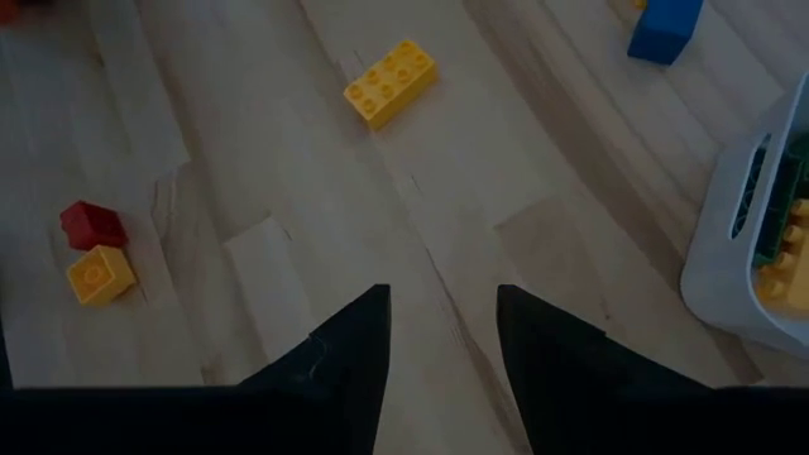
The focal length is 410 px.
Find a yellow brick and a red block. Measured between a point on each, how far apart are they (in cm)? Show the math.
Yellow brick: at (392, 84), depth ≈ 29.2 cm
Red block: at (91, 221), depth ≈ 30.0 cm
Gap across the image ≈ 24.4 cm
Depth gap = 30.0 - 29.2 = 0.8 cm
Distance = √(gap across the image² + depth gap²) = √(24.4² + 0.8²) = 24.4 cm
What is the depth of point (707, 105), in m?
0.271
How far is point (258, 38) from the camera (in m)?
0.346
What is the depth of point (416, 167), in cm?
29.7
